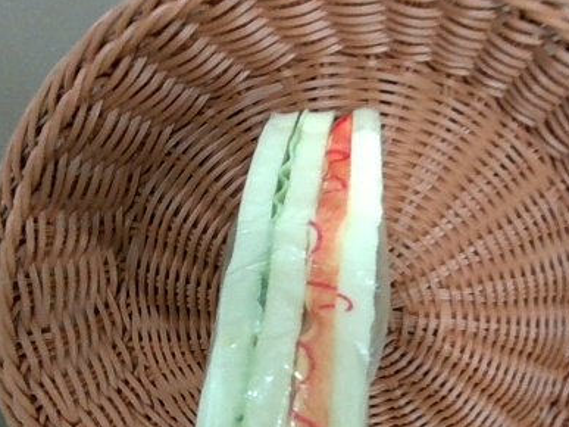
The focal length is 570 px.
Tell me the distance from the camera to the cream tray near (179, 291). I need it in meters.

can't see any cream tray

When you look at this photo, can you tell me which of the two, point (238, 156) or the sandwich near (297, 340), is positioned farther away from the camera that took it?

point (238, 156)

